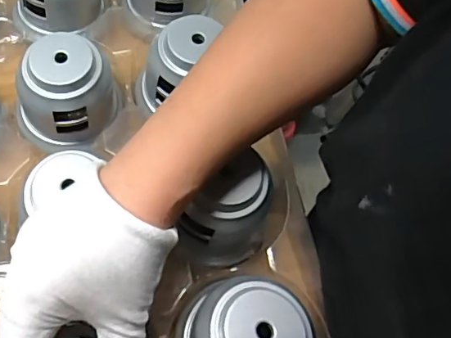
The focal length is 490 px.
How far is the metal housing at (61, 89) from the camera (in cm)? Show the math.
Endpoints: (67, 32), (67, 146)
Physical size ≈ 9.0 cm
Apparent size = 146 - 32 = 114 px
Distance = focal length * physical size / apparent size = 490 * 9.0 / 114 = 38.7 cm
